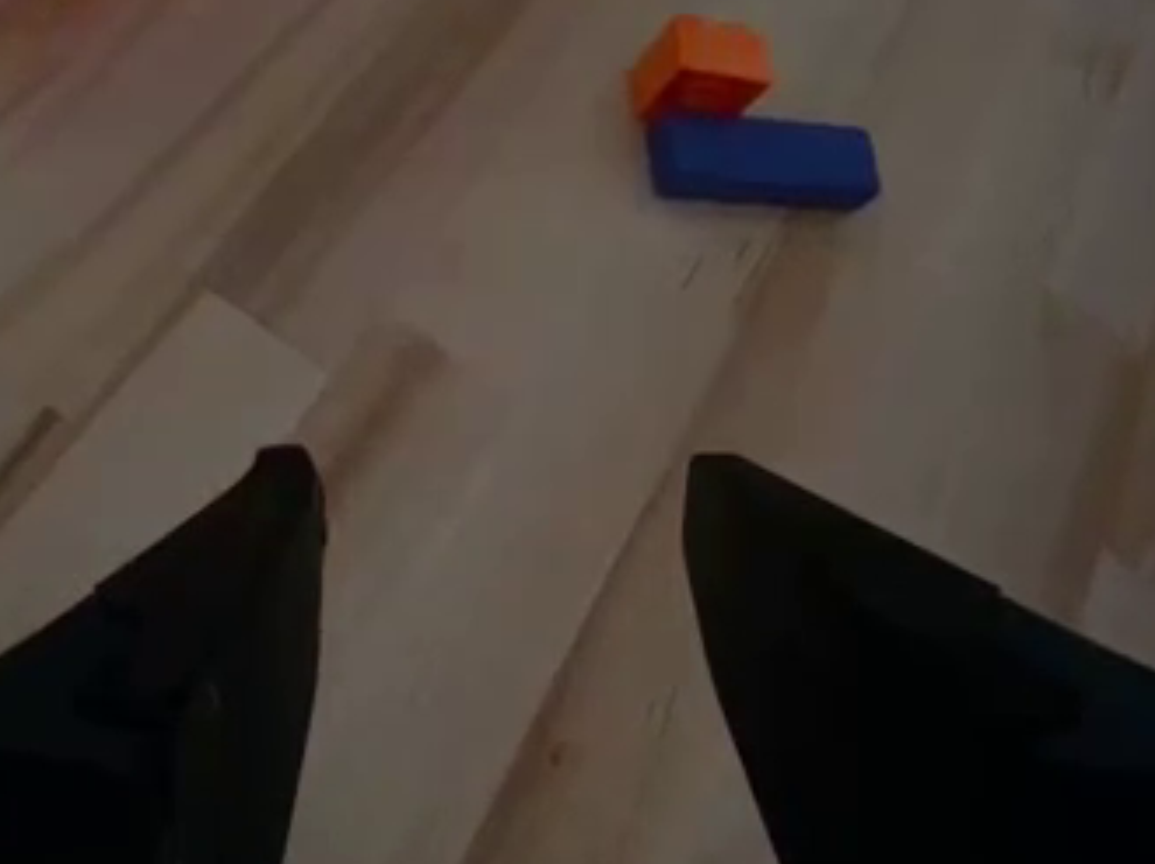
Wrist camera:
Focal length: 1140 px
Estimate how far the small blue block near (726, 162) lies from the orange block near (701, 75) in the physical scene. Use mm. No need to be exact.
roughly 29 mm

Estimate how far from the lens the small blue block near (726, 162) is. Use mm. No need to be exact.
roughly 352 mm

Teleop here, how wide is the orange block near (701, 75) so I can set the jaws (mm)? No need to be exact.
roughly 28 mm

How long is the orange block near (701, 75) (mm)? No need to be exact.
roughly 41 mm

